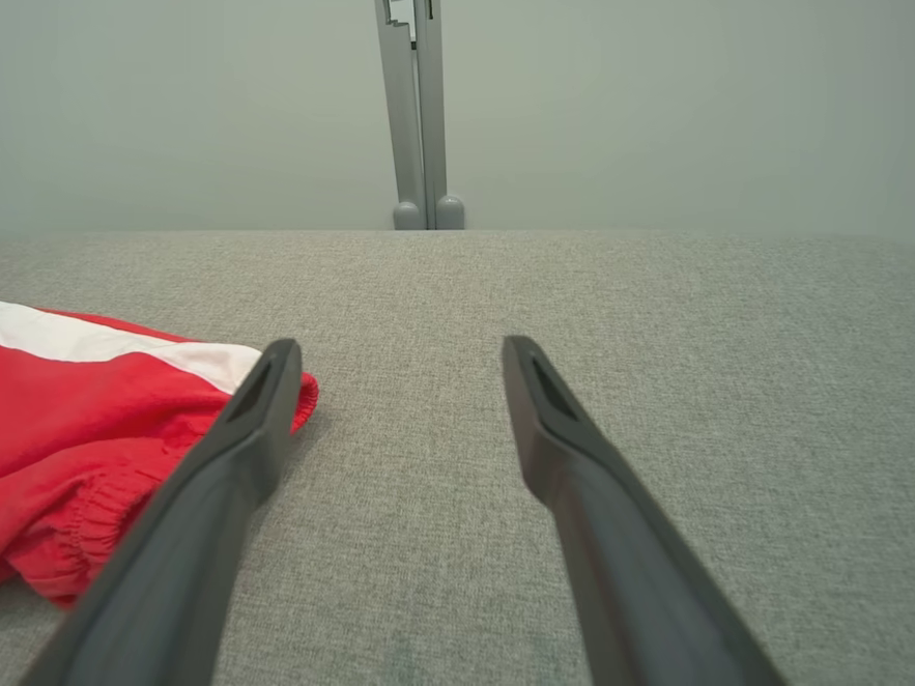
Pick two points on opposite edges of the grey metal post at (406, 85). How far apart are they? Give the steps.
Real size: about 7.0 cm
Opposite edges: (384, 87), (443, 82)
Apparent size = sqrt((443 - 384)^2 + (87 - 82)^2) = 59 px
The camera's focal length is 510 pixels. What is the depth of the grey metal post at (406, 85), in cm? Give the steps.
Distance = focal length * real size / apparent size = 510 * 7.0 / 59 = 60.5 cm
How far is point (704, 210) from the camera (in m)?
0.637
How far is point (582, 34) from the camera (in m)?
0.540
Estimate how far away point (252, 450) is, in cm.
8.2
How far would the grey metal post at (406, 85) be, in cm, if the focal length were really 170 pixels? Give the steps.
Distance = focal length * real size / apparent size = 170 * 7.0 / 59 = 20.2 cm
